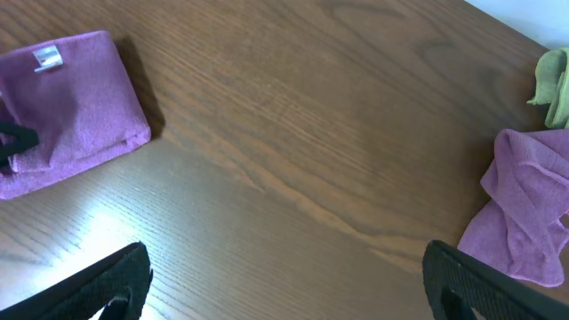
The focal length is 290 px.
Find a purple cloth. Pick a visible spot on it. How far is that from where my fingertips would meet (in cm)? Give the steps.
Where the fingertips would meet: pixel (281, 264), depth ≈ 9.5 cm
Purple cloth: pixel (74, 101), depth ≈ 29.3 cm
Ahead = object depth − fingertip depth = 29.3 − 9.5 = 19.8 cm
Right of the fingertips ≈ -21.3 cm
Down from the fingertips ≈ -9.3 cm
Straight-line distance = √(ahead² + right² + down²) = √(19.8² + (-21.3)² + (-9.3)²) = 30.5 cm
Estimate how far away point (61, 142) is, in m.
0.29
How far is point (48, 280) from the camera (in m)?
0.31
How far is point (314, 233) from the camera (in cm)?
33.7
